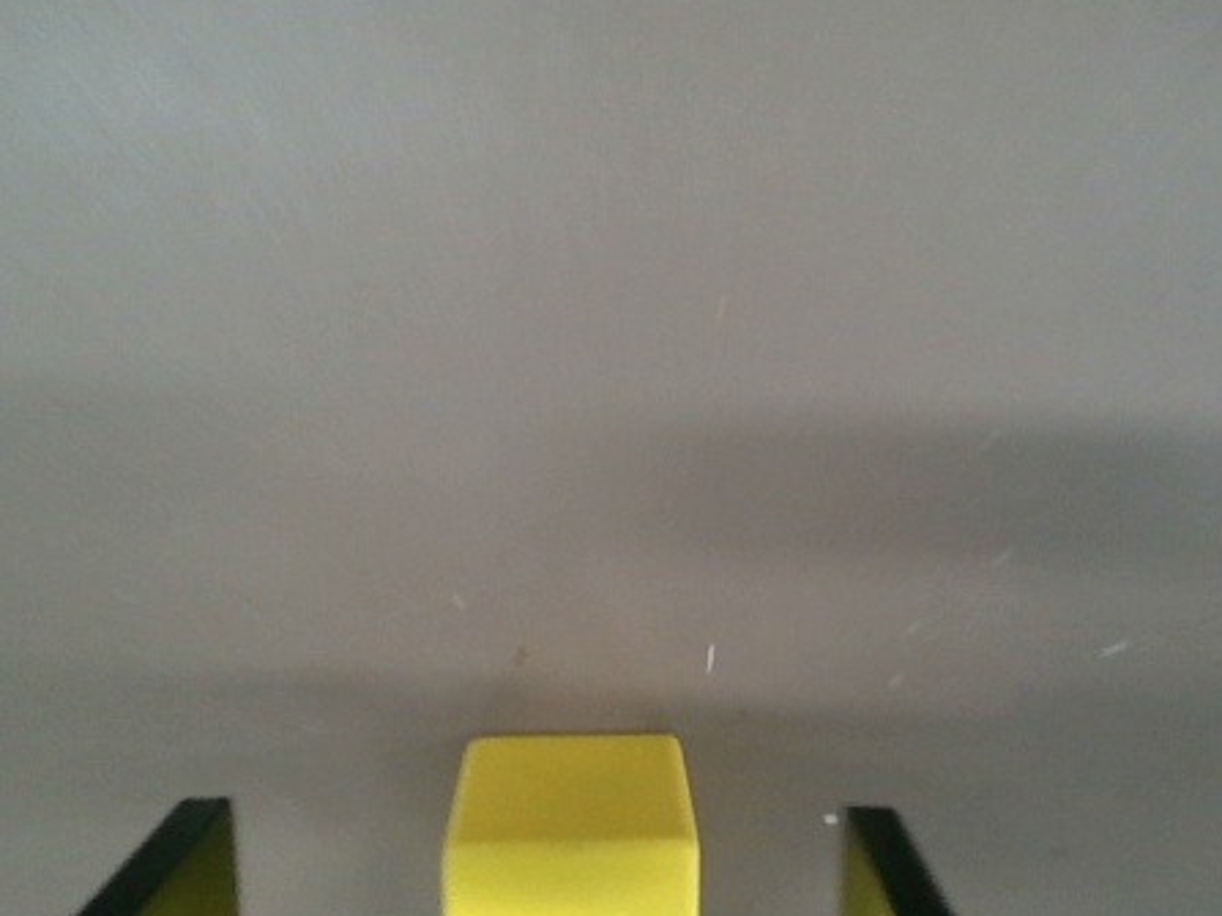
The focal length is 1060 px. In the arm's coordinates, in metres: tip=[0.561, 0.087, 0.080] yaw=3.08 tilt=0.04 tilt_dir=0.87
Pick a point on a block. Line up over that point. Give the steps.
Block: pixel (572, 898)
Spot straight below the gripper: (576, 660)
Gap right in the picture ≈ 0.001 m
Gap up in the picture ≈ -0.029 m
Picture right, in the arm's axes = (cos(yaw), sin(yaw)) = (cos(3.08), sin(3.08)) = (-0.998, 0.062)
Picture up, in the arm's axes = (-sin(yaw), cos(yaw)) = (-0.062, -0.998)
Move = gap right × picture right + gap up × picture up = 0.001 × (-0.998, 0.062) + (-0.029) × (-0.062, -0.998) = (0.001, 0.029) m
Target = tip + move = (0.561, 0.087) + (0.001, 0.029) = (0.562, 0.116) m
Length of the move = √(0.001² + 0.029²) = 0.029 m
Lined up to begin with (within 0.02 m)? 0.029 ≥ 0.02, so no
